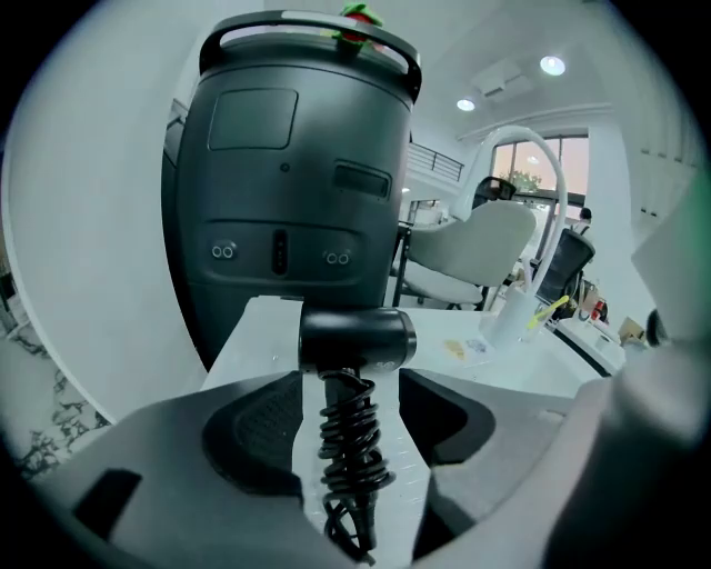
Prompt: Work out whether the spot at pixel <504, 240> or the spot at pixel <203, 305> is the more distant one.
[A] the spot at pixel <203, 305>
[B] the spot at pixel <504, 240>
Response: B

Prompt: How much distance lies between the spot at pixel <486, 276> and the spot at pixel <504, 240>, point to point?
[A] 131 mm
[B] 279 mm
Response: A

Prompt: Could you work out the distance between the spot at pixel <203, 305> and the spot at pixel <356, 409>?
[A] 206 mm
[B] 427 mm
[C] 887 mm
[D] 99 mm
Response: B

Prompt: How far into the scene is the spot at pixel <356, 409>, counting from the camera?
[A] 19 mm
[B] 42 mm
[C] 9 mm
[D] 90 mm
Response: D

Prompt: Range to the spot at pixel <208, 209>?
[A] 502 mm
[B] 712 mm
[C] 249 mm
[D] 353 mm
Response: C

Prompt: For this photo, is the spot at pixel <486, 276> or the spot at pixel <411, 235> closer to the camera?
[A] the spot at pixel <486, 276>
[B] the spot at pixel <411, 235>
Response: A

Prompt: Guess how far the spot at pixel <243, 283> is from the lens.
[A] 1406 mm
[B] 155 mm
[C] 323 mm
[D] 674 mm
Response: C

